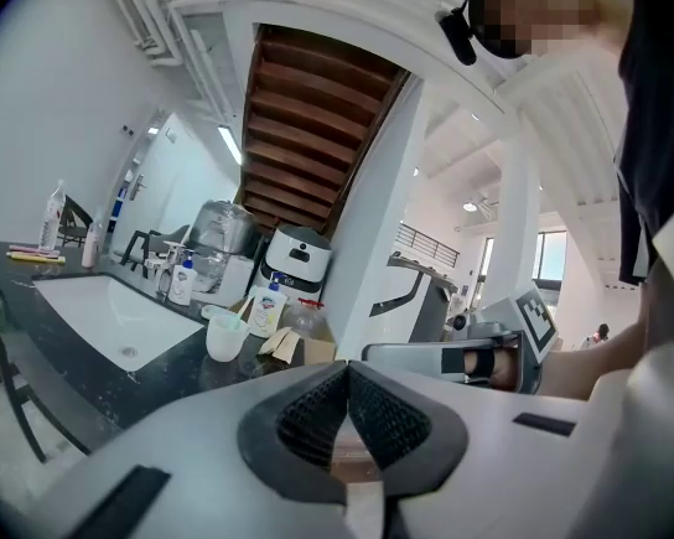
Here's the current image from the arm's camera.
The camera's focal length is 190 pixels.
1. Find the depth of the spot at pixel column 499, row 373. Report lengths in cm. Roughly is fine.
12 cm
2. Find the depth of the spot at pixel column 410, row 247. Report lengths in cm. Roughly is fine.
673 cm
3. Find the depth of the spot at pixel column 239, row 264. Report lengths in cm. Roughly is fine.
115 cm
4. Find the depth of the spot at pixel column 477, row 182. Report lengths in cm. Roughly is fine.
530 cm
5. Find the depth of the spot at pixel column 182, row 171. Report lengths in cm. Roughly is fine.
233 cm
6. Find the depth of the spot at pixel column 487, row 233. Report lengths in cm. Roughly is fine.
614 cm
